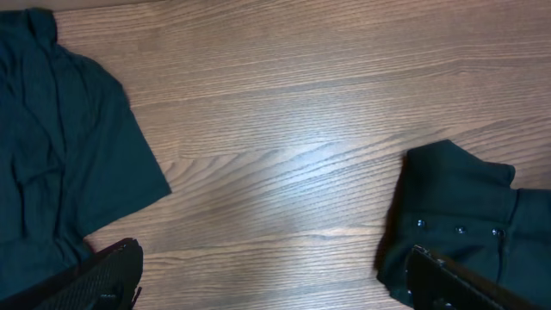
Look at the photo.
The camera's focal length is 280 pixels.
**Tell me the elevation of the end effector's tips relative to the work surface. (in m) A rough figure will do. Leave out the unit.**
0.30

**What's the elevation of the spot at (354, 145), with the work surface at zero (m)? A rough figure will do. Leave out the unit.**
0.00

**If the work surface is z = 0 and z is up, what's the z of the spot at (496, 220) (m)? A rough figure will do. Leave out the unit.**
0.05

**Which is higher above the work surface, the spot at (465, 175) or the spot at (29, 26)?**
spot at (465, 175)

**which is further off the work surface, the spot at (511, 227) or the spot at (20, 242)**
spot at (511, 227)

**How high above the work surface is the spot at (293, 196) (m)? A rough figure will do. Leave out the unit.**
0.00

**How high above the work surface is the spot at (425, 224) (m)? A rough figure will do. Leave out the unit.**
0.05

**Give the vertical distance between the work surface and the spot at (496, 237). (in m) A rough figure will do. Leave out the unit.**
0.06

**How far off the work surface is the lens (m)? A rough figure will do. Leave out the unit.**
0.40

